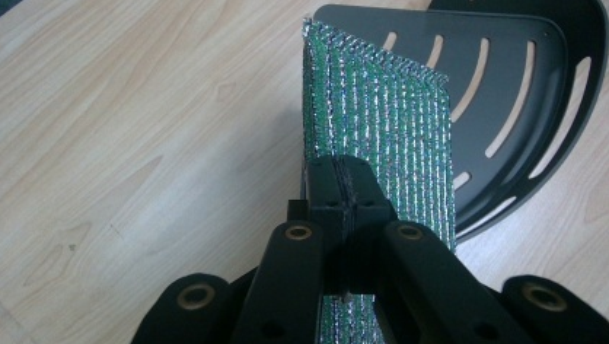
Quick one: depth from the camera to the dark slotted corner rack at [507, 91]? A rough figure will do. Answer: 263 mm
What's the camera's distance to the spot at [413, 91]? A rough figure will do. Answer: 163 mm
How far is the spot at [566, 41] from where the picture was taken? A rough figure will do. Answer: 268 mm
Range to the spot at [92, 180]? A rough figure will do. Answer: 247 mm
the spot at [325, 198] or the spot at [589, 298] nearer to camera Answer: the spot at [325, 198]
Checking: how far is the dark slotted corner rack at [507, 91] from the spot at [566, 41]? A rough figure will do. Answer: 70 mm
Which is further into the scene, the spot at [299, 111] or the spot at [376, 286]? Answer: the spot at [299, 111]
